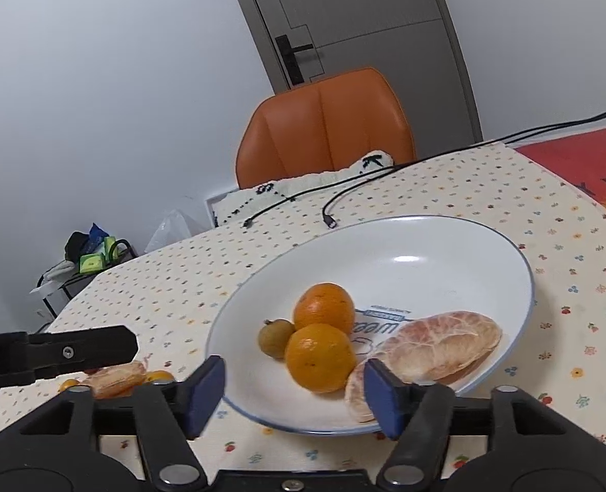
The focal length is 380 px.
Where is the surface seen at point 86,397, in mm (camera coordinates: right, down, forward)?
(-52, 36, 76)

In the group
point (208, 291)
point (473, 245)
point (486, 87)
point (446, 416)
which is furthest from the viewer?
point (486, 87)

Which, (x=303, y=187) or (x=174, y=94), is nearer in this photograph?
(x=303, y=187)

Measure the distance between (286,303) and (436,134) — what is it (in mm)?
1669

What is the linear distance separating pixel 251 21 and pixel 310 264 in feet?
5.24

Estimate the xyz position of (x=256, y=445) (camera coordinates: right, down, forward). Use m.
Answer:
(-0.027, 0.115, 0.200)

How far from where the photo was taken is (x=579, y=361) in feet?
0.55

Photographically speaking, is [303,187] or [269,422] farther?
[303,187]

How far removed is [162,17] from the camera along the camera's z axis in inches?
59.08

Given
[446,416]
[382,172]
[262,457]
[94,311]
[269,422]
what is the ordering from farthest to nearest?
[382,172] → [94,311] → [262,457] → [269,422] → [446,416]

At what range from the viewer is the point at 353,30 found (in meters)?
1.53

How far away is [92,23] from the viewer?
1484 mm

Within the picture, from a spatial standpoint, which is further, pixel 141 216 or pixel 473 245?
pixel 141 216

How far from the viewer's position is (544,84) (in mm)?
987

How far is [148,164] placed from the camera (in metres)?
1.81

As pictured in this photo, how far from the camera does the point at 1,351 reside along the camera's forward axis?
0.368 ft

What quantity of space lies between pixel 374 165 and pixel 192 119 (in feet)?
3.96

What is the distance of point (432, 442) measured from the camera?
0.07 meters

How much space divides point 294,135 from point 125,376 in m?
0.83

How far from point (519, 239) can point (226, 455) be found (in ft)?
0.93

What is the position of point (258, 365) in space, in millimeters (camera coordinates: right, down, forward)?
(-29, 79, 245)

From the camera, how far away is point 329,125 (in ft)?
3.15

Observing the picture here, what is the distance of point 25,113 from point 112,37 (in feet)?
2.26
